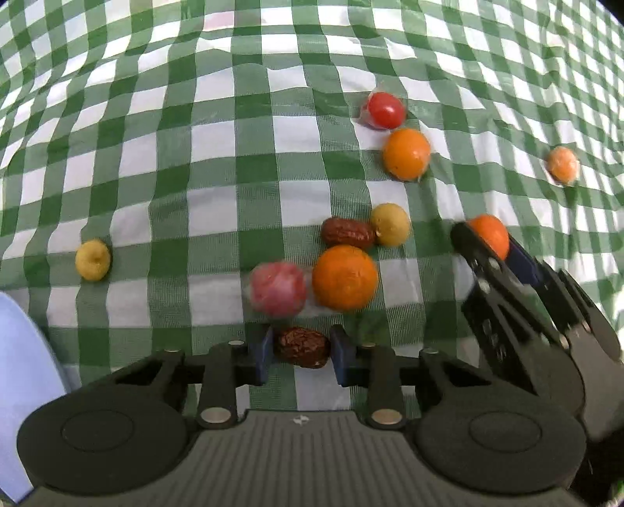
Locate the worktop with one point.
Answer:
[234,137]

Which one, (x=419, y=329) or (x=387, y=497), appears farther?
(x=419, y=329)

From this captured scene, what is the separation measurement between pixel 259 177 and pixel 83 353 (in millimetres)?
172

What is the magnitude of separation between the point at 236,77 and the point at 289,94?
48 millimetres

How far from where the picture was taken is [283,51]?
20.7 cm

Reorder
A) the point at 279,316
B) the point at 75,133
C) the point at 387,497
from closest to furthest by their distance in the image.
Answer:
the point at 387,497
the point at 279,316
the point at 75,133

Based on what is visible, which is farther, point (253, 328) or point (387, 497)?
point (253, 328)

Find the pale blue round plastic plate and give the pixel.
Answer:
(20,390)

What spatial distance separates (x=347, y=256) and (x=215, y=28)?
26.6 centimetres

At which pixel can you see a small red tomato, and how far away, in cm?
(384,110), 18.4 cm

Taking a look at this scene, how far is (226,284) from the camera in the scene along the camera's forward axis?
0.553ft

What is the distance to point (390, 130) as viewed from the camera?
199 millimetres

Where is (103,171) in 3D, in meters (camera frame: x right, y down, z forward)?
(-0.153, -0.068, 0.176)

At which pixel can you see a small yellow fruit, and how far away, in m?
(93, 259), 0.151 m

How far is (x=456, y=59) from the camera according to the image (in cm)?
22.7

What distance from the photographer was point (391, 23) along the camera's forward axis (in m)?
0.226

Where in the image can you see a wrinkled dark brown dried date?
[301, 347]

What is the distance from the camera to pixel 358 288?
0.150m

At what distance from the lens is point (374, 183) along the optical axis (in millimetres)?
191

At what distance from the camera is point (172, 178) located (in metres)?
0.179

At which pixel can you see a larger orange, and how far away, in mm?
(345, 278), 150 mm

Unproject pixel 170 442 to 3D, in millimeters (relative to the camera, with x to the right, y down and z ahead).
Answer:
(-27, 37, 46)

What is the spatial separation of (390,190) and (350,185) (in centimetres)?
2.9
